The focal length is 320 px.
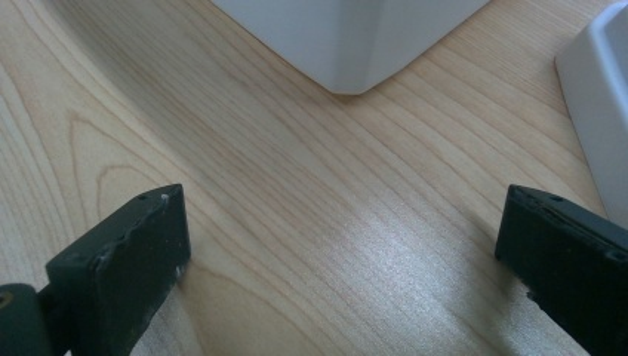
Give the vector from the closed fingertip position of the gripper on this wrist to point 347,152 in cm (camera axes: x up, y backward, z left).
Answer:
(1.8, -0.1, -0.3)

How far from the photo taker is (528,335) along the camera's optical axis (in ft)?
0.29

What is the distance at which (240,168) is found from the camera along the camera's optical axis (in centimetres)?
11.1

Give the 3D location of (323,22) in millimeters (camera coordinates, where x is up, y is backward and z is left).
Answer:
(46, -95, -3)

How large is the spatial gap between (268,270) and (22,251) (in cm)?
7.7

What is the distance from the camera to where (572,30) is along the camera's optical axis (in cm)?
14.0

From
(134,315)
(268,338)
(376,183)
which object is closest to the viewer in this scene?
(134,315)

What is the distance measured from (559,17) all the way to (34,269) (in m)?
0.22

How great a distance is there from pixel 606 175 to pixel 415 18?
8.0cm

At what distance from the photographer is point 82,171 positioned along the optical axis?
0.364 feet

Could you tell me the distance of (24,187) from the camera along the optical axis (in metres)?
0.11

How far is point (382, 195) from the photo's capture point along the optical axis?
0.11m

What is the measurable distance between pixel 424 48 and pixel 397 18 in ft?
0.11

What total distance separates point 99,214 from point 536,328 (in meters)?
0.14

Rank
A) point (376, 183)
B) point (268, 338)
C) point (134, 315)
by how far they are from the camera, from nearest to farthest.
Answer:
1. point (134, 315)
2. point (268, 338)
3. point (376, 183)

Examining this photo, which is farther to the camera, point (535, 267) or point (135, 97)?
point (135, 97)

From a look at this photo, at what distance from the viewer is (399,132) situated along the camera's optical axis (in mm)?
117

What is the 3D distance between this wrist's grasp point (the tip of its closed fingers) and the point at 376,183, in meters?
0.01

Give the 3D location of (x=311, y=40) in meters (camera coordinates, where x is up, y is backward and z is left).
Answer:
(0.045, -0.104, 0.000)

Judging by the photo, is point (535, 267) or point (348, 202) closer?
point (535, 267)

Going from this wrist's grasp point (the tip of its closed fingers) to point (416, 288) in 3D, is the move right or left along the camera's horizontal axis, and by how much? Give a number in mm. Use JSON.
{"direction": "right", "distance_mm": 21}

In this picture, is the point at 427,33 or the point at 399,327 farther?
the point at 427,33

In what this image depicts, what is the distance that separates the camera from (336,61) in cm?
10.3

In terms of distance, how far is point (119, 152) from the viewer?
0.11 meters

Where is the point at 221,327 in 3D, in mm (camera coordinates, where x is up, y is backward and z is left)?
(-41, -89, 25)

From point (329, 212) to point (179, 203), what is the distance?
0.04 meters

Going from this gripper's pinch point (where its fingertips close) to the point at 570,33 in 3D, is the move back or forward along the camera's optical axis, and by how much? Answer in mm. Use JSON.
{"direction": "forward", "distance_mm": 27}
